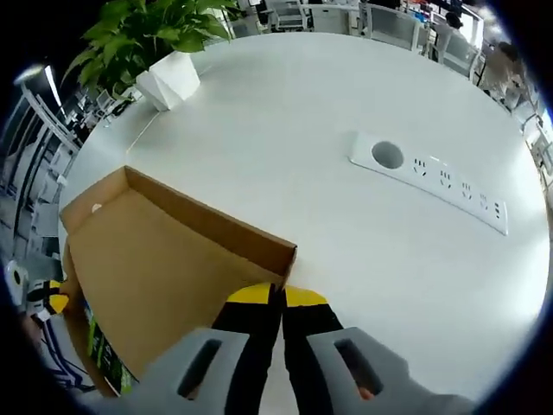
How far does the white socket panel seen at [432, 177] sit from the lid seen at [155, 268] (centimeters)?
=> Somewhere around 32.4 centimeters.
Determine the distance from pixel [162, 248] to pixel [418, 142]. I need it in centimeters.
=> My estimate is 33.8 centimeters.
Let me know the depth of the lid seen at [155, 268]. I need it in centimeters.
=> It's roughly 14.6 centimeters from the lens.
Depth-wise, the white socket panel seen at [432, 177] or pixel [320, 95]: which comes first?
=> That's the white socket panel seen at [432, 177].
Could you figure out which of pixel [206, 133] and pixel [418, 142] is farther away?
=> That's pixel [206, 133].
Along the viewing direction, how far away is pixel [354, 276] (centimeters)?
=> 14.1 centimeters or so.
